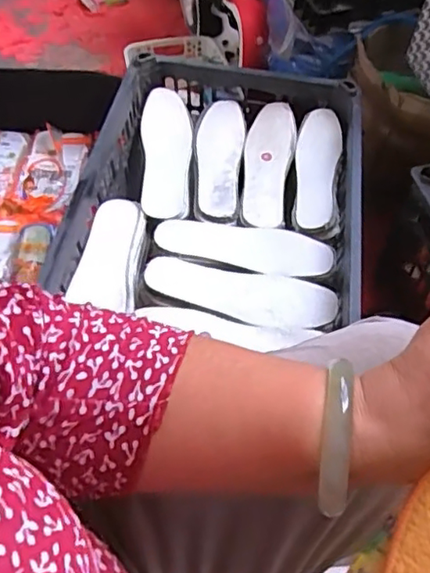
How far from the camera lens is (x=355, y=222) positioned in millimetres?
708

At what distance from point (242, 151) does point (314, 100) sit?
5.62 inches

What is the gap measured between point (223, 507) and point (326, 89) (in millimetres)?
651

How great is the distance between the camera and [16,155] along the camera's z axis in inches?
41.46

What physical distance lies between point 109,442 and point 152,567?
0.395 ft

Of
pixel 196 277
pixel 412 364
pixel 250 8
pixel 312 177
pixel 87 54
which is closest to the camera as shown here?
pixel 412 364

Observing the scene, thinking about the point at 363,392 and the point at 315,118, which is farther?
the point at 315,118

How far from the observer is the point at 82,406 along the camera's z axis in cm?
30.9

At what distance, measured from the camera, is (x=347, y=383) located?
0.30 meters

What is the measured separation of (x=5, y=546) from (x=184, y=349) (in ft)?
0.42

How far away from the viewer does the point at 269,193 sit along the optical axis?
0.80 meters

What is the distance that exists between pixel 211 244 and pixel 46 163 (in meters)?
0.44

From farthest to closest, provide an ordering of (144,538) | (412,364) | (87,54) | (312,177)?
(87,54), (312,177), (144,538), (412,364)

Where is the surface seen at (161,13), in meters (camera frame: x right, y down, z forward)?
(-0.133, -0.676, 1.399)

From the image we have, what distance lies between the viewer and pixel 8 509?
0.752 ft

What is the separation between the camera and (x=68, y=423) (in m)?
0.31

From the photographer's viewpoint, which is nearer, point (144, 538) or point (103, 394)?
point (103, 394)

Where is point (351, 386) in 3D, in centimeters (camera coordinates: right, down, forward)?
(7.1, 5.1, 30.3)

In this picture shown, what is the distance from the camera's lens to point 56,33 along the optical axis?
4.404ft

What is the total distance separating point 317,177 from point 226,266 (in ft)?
0.63

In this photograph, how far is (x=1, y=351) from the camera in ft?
0.90

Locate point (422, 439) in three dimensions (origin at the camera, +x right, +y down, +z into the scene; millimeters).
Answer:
(98, 71, 275)

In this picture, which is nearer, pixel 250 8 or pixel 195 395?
pixel 195 395
